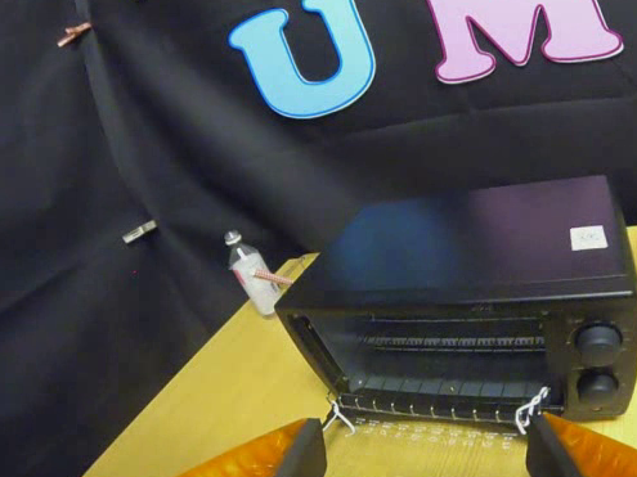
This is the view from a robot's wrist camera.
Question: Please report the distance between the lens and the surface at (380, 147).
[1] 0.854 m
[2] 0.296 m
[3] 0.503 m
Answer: 1

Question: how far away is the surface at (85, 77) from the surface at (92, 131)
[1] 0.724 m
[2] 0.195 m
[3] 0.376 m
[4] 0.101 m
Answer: 2

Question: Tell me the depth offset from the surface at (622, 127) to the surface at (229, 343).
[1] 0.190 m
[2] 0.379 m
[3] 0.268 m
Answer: 1

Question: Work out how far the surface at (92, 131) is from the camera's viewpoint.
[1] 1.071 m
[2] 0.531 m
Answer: 1

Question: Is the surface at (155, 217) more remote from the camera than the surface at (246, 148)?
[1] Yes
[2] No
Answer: 1

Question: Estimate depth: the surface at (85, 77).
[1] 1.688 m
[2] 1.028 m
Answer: 2

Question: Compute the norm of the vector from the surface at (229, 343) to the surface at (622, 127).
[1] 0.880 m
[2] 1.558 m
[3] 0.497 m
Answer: 1

